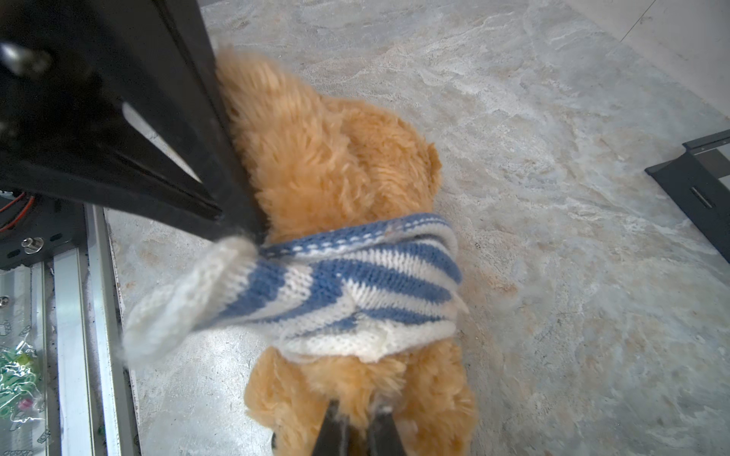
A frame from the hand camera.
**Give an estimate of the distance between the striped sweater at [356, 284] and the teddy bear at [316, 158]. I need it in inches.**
1.6 in

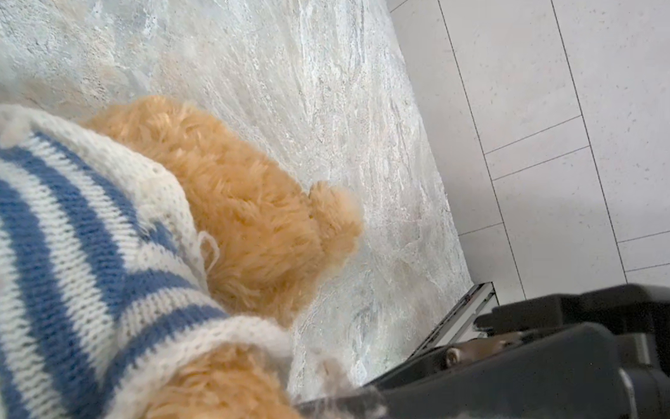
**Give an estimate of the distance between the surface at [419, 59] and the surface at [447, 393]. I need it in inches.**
25.9 in

